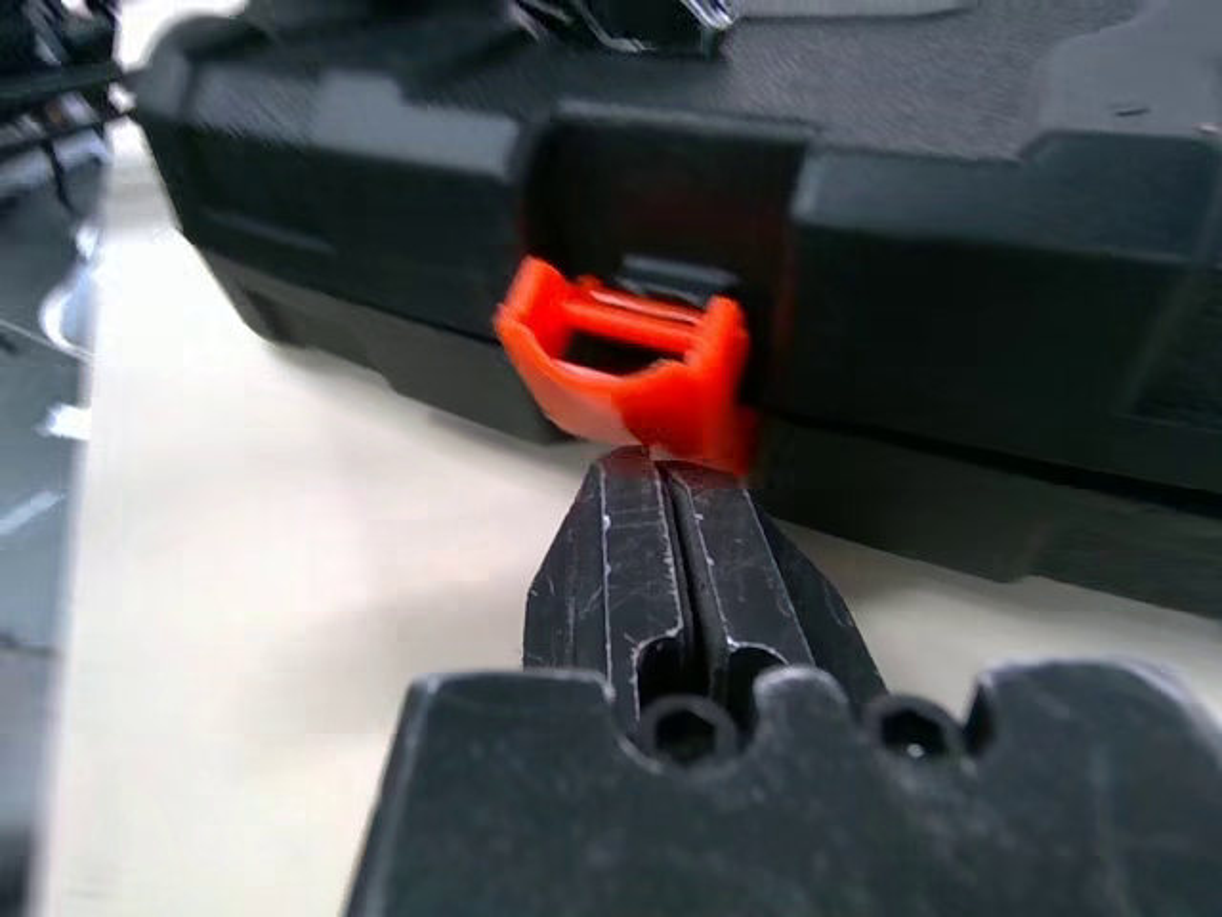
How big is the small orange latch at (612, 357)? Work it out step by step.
True span ≈ 2.8 cm
Endpoints: (496, 330), (738, 387)
Apparent span = √((738 - 496)² + (387 - 330)²) = 249 px
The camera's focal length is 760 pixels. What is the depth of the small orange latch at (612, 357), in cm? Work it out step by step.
Distance = focal length · true span / apparent span = 760 · 2.8 / 249 = 8.5 cm
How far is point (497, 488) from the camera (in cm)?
12.7
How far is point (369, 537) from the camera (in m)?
0.125
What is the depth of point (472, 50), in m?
0.112
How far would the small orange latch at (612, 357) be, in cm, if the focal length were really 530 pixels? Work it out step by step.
Distance = focal length · true span / apparent span = 530 · 2.8 / 249 = 6.0 cm
